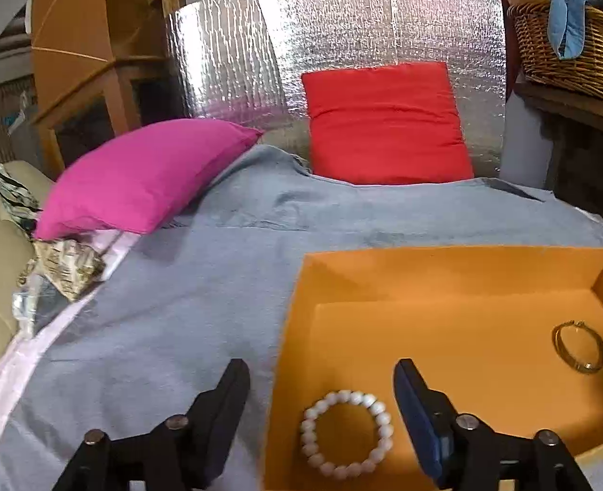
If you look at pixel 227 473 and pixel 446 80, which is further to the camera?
pixel 446 80

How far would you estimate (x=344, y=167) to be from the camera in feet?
2.132

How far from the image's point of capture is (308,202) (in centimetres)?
48.1

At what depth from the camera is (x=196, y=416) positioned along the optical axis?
2.92 inches

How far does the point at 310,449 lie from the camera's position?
6.24 inches

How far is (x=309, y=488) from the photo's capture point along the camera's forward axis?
0.138m

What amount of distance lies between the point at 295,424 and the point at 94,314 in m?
0.348

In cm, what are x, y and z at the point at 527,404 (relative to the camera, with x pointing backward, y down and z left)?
(-14.7, 11.1, -16.8)

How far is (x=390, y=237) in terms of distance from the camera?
379 millimetres

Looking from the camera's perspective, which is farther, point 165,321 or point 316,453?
point 165,321

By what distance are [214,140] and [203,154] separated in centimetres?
5.3

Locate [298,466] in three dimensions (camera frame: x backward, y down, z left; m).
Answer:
(-0.152, 0.141, 0.004)

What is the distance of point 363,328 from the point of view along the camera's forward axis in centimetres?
25.3

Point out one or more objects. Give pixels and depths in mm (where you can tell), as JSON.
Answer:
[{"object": "orange box", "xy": [416, 266], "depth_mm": 251}, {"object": "white bead bracelet", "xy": [346, 434]}, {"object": "gold bangle", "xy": [580, 346]}, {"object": "grey cloth", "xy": [175, 315], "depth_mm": 317}, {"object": "pink pillow", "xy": [141, 180], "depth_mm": 355}]

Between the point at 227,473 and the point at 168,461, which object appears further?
the point at 227,473

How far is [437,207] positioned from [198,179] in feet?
1.243

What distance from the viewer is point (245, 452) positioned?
0.559 ft

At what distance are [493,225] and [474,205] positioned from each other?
0.263ft
